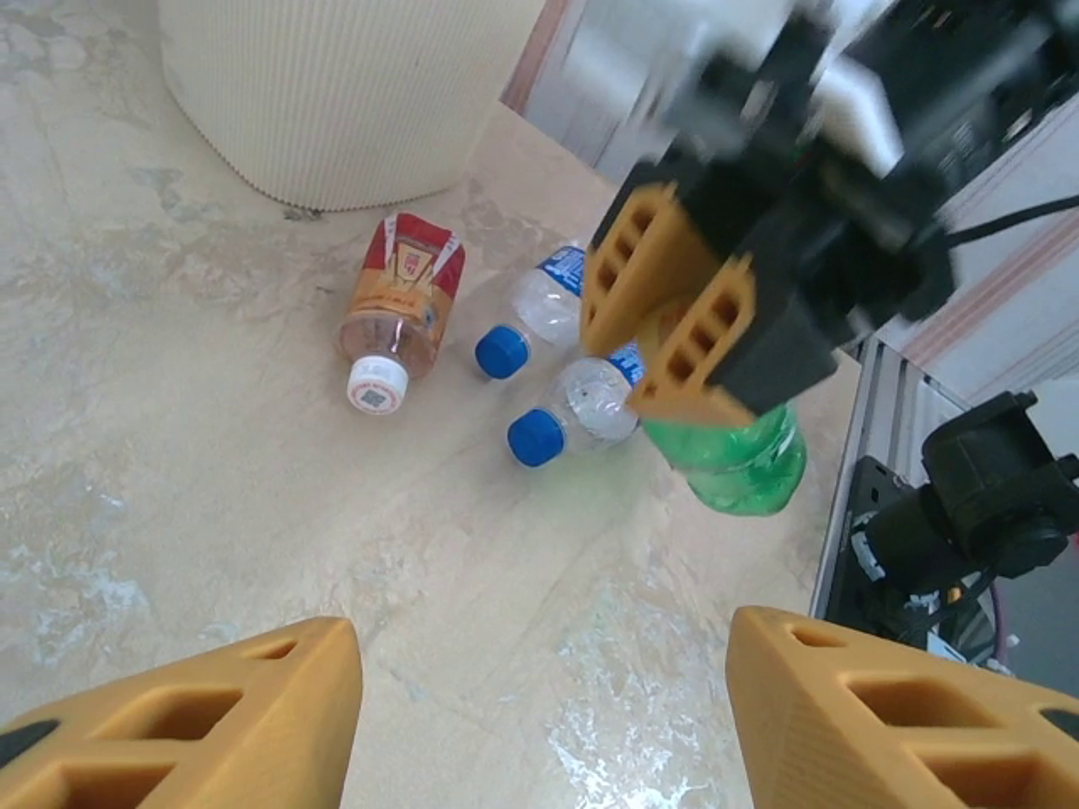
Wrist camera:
Q: If the camera's axes are x forward, y left, z up, what are the coordinates of the label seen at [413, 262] relative to the camera, in centimeters?
A: 38.3, 6.9, 8.0
